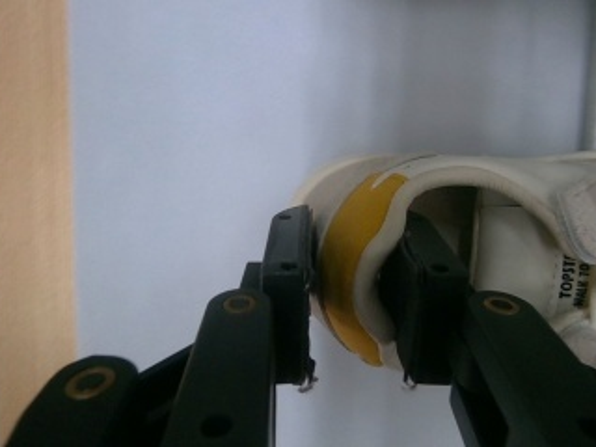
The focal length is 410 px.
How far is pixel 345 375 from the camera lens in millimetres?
181

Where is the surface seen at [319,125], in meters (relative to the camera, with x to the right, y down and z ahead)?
(0.009, -0.041, 0.169)

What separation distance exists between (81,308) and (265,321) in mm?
134

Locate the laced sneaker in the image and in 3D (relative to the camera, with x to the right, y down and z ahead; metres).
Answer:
[528, 231], at (0.051, 0.002, 0.089)

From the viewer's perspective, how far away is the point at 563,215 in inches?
3.18

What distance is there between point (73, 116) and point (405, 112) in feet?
0.443

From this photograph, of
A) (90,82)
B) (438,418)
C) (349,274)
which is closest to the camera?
(349,274)

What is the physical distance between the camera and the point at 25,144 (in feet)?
0.594

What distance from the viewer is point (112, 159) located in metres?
0.164

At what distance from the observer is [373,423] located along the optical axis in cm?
18.5

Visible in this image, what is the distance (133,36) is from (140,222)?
7.4cm

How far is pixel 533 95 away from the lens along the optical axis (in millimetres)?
175

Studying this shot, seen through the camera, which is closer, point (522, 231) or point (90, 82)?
point (522, 231)

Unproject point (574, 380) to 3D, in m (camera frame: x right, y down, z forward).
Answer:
(0.037, 0.021, 0.054)

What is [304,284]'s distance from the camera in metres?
0.075

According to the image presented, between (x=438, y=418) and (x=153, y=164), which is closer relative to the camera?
(x=153, y=164)

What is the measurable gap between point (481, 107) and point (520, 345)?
0.459 ft

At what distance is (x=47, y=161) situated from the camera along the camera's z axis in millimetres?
182
